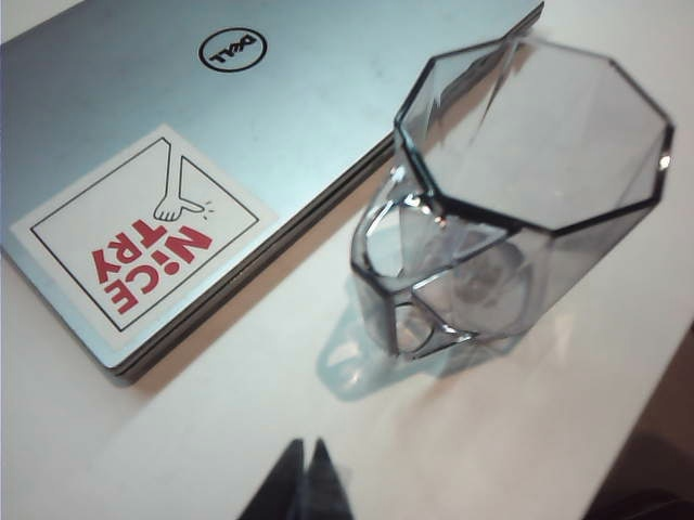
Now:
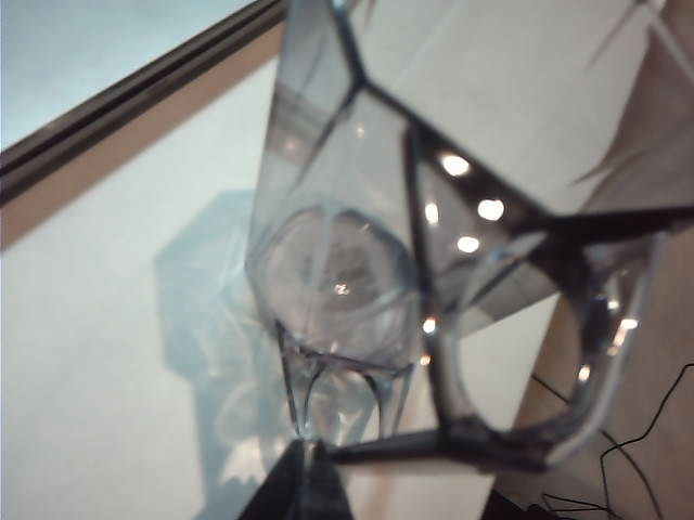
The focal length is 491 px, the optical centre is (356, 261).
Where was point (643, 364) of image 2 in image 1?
out of view
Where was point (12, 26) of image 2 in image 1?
[301, 136]
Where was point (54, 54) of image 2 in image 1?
[323, 149]
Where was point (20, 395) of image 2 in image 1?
[314, 338]
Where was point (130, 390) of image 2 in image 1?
[369, 339]
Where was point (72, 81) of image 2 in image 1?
[333, 164]
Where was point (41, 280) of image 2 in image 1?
[321, 277]
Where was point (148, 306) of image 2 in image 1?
hidden
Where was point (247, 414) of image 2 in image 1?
[438, 359]
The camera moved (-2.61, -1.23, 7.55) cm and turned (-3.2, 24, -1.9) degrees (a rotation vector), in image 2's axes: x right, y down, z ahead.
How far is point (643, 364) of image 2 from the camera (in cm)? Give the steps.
Match in image 1: out of view, so can't triangulate
Depth ~ 116.7 cm
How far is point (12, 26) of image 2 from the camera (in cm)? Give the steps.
Match in image 1: (301, 136)
Lens distortion: small
With the camera's turn undone = (301, 136) rotated by (3.2, -24, 1.9) degrees = (71, 79)
Parallax in x = 71 - 12 = 59 px
Pixels from centre = 71 - 356 = -285 px
Depth = (focal length * move right - pixels from centre * move ahead) / parallax = (491 * (-2.61) - (-285) * 7.55) / 59 = (-1281.51 - (-2151.75)) / 59 = 870.24 / 59 = 14.7 cm
